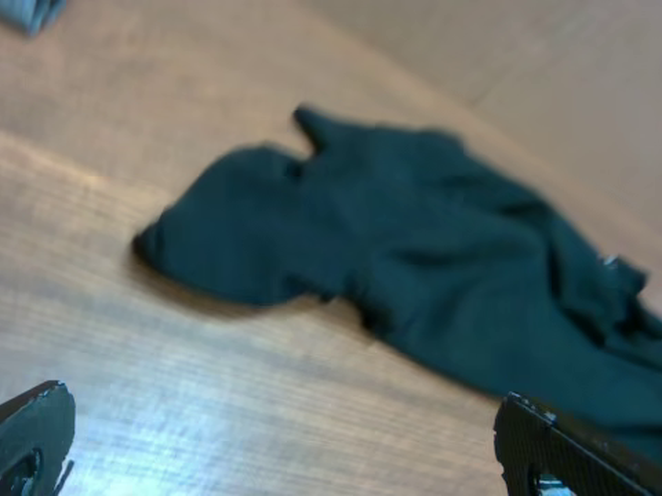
Relative to where the hand is now, is the fabric located at <386, 225> left or right?
Answer: right
By how much should the gripper move forward to bring its tips level with the fabric located at <386, 225>?
Answer: about 17.9 centimetres
